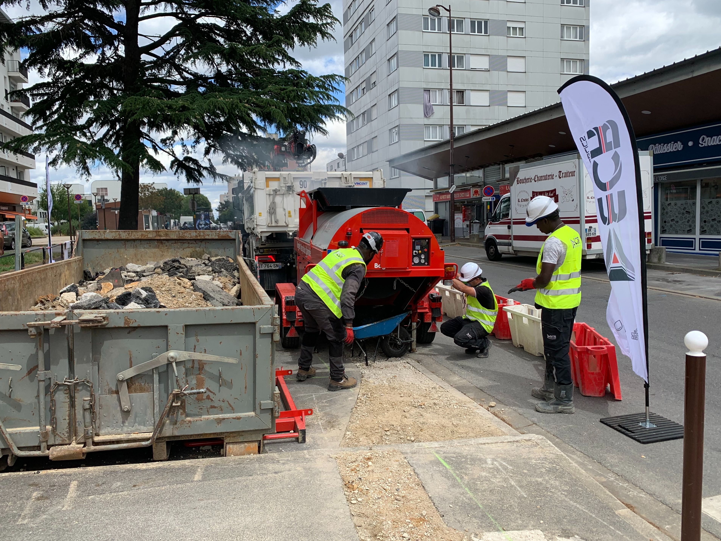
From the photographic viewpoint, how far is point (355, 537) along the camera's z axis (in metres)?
2.85

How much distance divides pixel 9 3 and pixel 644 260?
59.6 ft

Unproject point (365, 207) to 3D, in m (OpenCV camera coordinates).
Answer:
(0.06, -0.83, 7.40)

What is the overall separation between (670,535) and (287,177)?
982 cm

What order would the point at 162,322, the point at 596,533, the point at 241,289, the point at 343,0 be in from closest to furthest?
1. the point at 596,533
2. the point at 162,322
3. the point at 241,289
4. the point at 343,0

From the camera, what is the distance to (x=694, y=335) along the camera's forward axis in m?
2.22

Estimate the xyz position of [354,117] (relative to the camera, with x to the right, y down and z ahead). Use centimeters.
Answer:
(-22, -511, 1899)

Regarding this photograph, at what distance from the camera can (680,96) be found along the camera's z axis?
16.1m

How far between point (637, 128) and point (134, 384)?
2023cm

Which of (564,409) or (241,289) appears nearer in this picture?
(564,409)

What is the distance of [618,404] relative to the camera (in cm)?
525

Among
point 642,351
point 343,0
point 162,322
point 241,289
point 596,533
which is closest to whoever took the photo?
point 596,533

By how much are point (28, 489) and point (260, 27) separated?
1685 centimetres

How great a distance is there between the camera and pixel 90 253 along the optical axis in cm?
872

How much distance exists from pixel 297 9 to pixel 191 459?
16.9m

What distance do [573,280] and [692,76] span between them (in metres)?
13.0

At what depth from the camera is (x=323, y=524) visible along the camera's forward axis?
2953mm

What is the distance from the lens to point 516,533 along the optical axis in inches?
117

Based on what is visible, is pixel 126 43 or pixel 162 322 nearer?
pixel 162 322

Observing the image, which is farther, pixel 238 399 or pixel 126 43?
pixel 126 43

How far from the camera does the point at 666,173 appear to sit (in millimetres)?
19124

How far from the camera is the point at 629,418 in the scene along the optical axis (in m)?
4.81

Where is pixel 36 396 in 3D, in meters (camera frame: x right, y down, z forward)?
(-1.97, 0.77, 3.42)
